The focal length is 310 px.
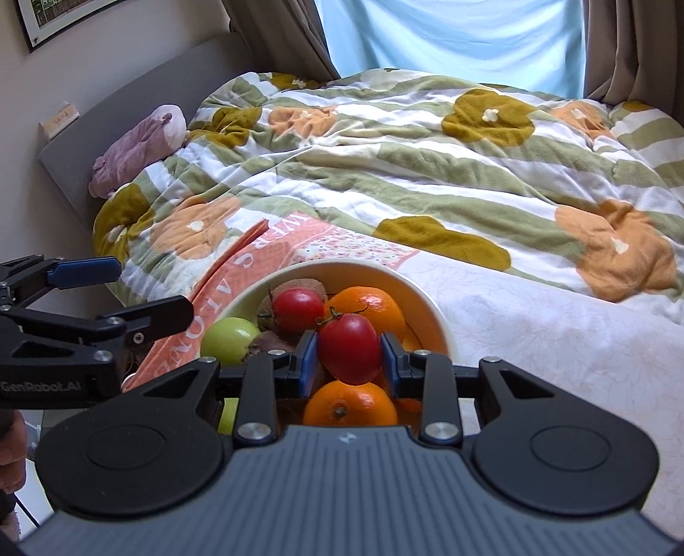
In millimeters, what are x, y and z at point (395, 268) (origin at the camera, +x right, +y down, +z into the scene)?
(46, 5, 297)

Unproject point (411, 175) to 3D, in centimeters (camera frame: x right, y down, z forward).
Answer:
(14.7, -19.6, 68.7)

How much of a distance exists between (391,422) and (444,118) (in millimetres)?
824

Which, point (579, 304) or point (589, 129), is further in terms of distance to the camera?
point (589, 129)

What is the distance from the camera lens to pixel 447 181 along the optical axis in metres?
0.653

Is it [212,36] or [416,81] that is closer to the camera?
[416,81]

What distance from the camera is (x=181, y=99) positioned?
103.9 cm

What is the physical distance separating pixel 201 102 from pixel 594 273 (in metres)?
1.396

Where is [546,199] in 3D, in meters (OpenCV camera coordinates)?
(0.407, -0.130, 0.548)

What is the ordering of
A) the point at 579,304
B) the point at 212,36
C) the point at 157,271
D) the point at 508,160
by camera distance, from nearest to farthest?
the point at 579,304 < the point at 508,160 < the point at 157,271 < the point at 212,36

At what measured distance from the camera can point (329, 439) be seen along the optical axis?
5.6 cm

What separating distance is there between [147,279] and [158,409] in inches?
30.89

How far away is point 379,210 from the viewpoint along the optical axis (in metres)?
0.649

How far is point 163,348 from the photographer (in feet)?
0.851

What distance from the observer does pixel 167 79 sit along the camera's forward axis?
975mm

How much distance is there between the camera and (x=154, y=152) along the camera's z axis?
0.844 m

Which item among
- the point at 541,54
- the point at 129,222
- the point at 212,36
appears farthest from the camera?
the point at 212,36

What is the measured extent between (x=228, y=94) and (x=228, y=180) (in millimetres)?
502

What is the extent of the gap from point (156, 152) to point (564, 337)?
1094mm

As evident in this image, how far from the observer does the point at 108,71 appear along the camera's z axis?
81.4 centimetres

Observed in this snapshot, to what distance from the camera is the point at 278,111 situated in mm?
947

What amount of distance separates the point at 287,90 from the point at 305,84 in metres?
0.136
